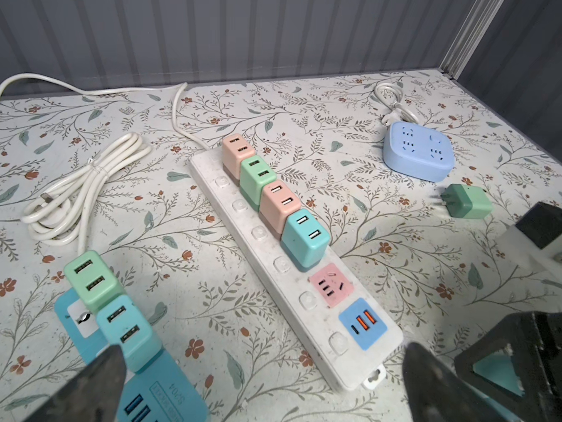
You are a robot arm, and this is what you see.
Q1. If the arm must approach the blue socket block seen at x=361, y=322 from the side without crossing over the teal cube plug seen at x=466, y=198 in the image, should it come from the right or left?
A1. left

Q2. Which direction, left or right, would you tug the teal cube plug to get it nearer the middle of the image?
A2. left

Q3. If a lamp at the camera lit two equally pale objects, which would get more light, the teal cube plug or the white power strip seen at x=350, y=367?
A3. the white power strip

